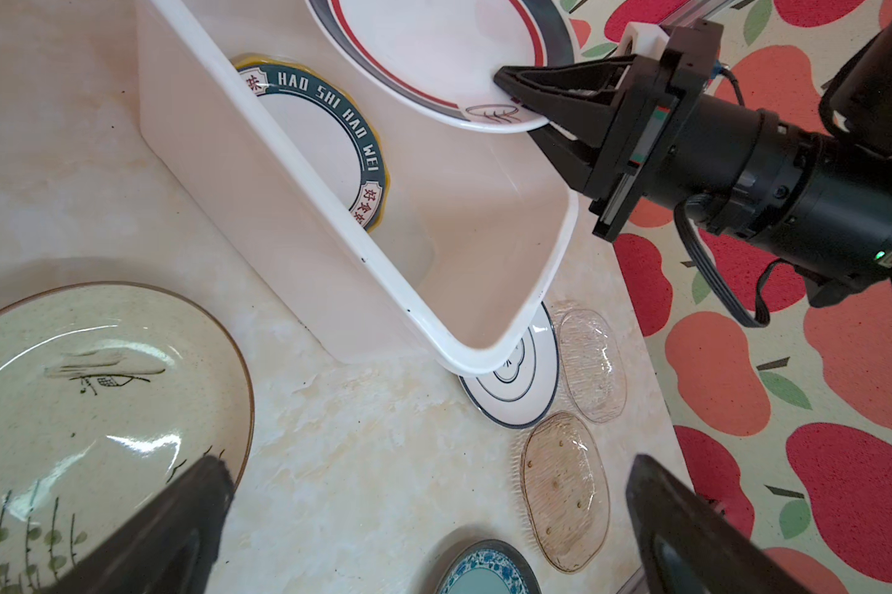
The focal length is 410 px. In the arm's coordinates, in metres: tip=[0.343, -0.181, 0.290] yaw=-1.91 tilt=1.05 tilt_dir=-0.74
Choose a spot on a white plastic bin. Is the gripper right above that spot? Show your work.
White plastic bin: at (490, 222)
Spot straight below the gripper: (207, 466)
Error right in the picture ≈ 0.220 m
Error up in the picture ≈ 0.215 m
Picture right, in the arm's axes = (cos(yaw), sin(yaw)) = (cos(-1.91), sin(-1.91)) = (-0.333, -0.943)
Picture up, in the arm's axes = (-sin(yaw), cos(yaw)) = (0.943, -0.333)
Move = error right × picture right + error up × picture up = 0.220 × (-0.333, -0.943) + 0.215 × (0.943, -0.333) = (0.129, -0.279) m
Goal = tip + move = (0.343, -0.181) + (0.129, -0.279) = (0.472, -0.460) m
Distance to move = √(0.129² + (-0.279)²) = 0.307 m
Lined up (within 0.02 m)? 0.307 ≥ 0.02, so no
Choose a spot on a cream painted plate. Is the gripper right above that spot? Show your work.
Cream painted plate: at (68, 406)
Spot straight below the gripper: (207, 466)
Error right in the picture ≈ -0.089 m
Error up in the picture ≈ 0.033 m
Picture right, in the arm's axes = (cos(yaw), sin(yaw)) = (cos(-1.91), sin(-1.91)) = (-0.333, -0.943)
Picture up, in the arm's axes = (-sin(yaw), cos(yaw)) = (0.943, -0.333)
Move = error right × picture right + error up × picture up = -0.089 × (-0.333, -0.943) + 0.033 × (0.943, -0.333) = (0.061, 0.073) m
Goal = tip + move = (0.343, -0.181) + (0.061, 0.073) = (0.404, -0.108) m
Distance to move = √(0.061² + 0.073²) = 0.095 m
Lined up (within 0.02 m)? 0.095 ≥ 0.02, so no
